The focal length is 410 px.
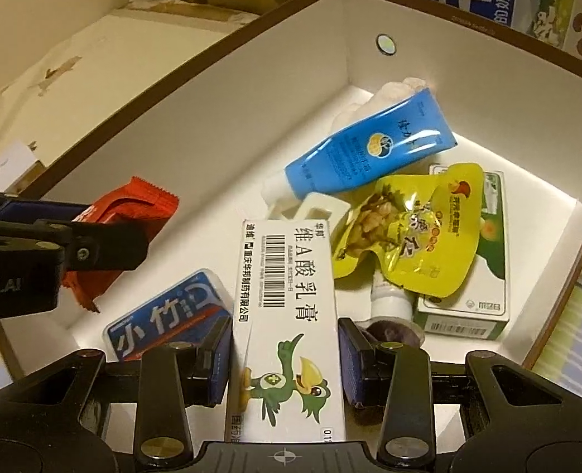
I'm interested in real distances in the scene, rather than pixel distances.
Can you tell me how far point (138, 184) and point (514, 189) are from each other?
0.273m

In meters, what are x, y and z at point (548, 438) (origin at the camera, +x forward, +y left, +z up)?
(0.054, -0.043, -0.034)

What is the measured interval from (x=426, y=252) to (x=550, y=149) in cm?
14.2

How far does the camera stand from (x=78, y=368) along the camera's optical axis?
3.13 inches

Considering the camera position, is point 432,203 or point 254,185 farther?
point 254,185

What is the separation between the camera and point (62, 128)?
3.110 feet

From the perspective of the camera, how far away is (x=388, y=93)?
0.952 ft

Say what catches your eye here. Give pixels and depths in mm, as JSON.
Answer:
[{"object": "green-white box", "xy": [480, 288], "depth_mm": 226}, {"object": "blue tube", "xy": [368, 153], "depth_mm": 287}, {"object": "green bird", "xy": [279, 384], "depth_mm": 121}, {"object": "red packet", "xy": [129, 206], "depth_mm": 167}, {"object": "blue pack", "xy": [168, 315], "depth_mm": 244}, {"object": "yellow pouch", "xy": [413, 232], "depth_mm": 243}]

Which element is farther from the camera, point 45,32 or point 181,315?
point 45,32

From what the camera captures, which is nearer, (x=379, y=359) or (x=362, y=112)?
(x=379, y=359)

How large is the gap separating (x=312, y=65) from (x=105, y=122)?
0.188 meters

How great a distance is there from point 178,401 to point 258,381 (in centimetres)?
5.3

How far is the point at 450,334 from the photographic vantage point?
9.39 inches

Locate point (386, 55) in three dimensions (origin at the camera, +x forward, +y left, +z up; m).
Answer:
(0.330, -0.083, 0.155)

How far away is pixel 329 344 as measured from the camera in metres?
0.129

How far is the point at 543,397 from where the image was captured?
69mm

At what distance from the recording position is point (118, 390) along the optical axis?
0.084 metres

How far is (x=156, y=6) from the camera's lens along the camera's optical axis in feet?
4.119
